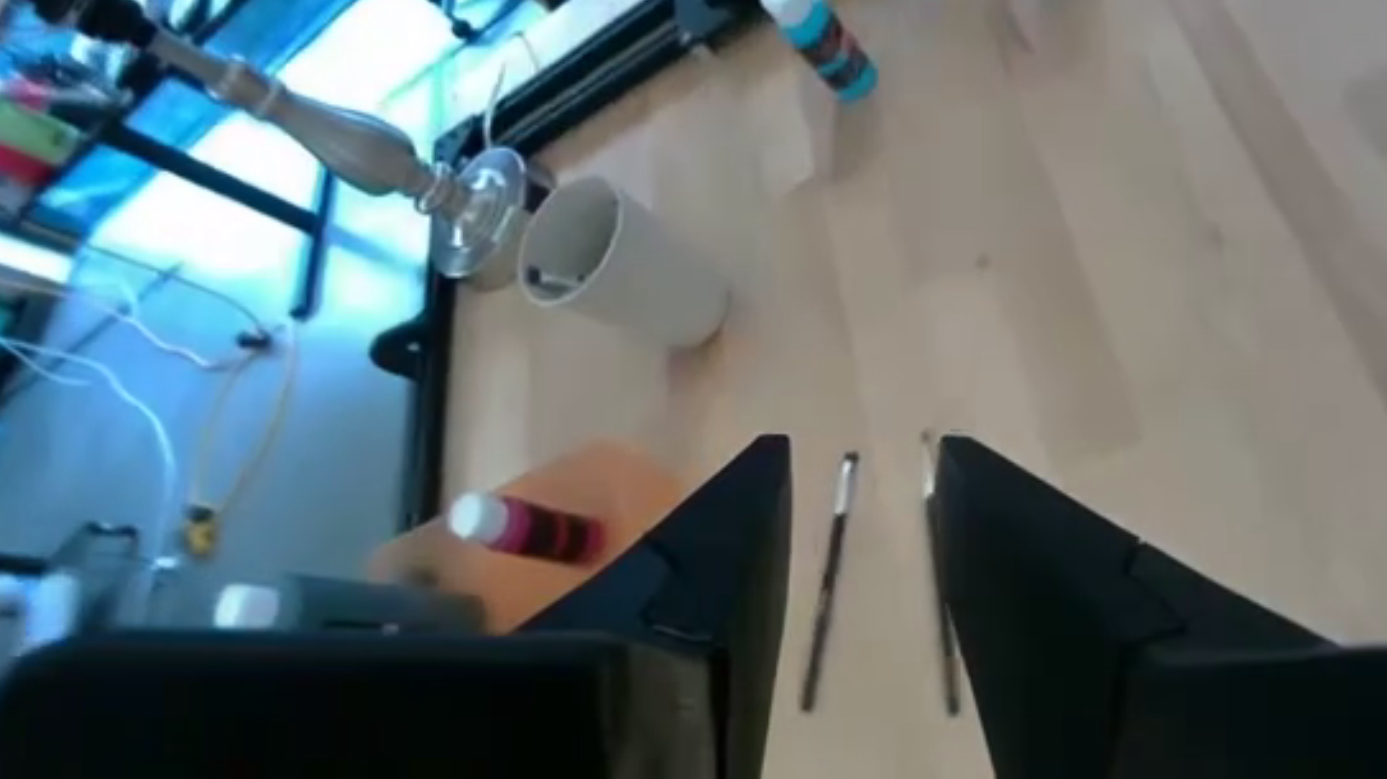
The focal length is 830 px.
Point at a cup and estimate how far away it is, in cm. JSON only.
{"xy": [609, 269], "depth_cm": 46.8}
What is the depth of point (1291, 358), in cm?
36.9
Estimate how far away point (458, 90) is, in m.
2.78
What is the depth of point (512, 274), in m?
0.72
